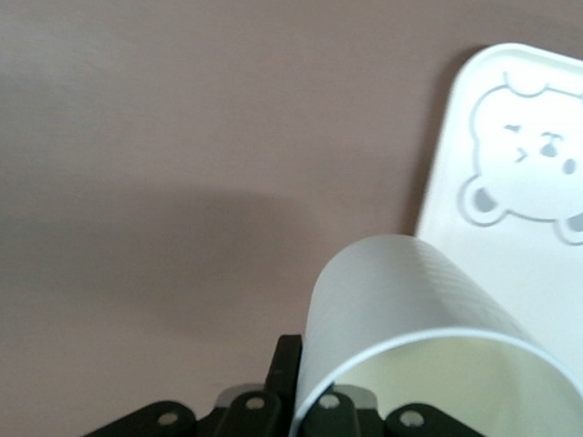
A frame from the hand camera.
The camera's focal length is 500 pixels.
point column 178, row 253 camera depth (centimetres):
28.7
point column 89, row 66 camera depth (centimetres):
26.7
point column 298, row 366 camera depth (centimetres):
14.9
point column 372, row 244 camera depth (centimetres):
18.9
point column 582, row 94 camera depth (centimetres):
27.1
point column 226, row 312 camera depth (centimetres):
29.4
